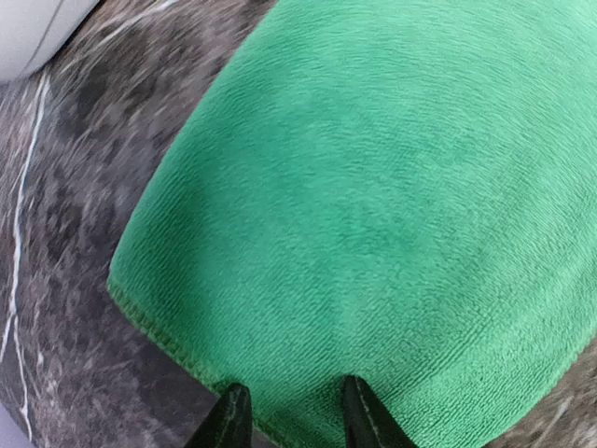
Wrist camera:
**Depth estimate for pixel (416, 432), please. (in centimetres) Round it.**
9 centimetres.

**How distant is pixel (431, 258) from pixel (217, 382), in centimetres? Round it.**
8 centimetres.

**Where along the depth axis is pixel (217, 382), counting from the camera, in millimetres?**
98 millimetres.

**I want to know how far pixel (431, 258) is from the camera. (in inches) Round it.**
4 inches.

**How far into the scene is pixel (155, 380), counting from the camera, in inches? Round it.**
5 inches.

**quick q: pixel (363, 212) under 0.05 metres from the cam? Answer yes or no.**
No.

